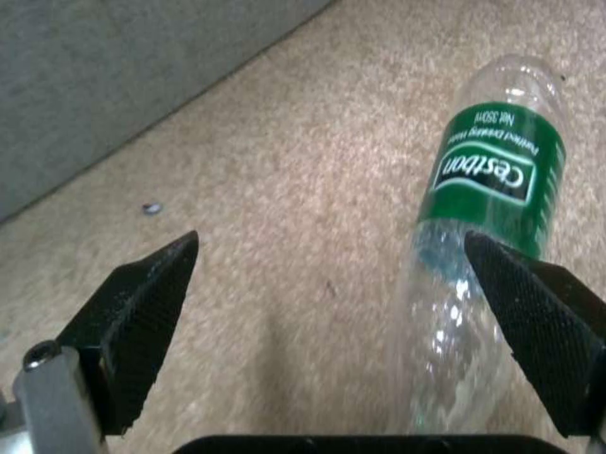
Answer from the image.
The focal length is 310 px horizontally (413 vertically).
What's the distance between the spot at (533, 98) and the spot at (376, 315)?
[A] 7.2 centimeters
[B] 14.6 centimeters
B

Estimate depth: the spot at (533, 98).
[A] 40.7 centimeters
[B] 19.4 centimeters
B

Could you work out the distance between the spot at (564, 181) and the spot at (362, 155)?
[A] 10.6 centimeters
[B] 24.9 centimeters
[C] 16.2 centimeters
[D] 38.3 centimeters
C

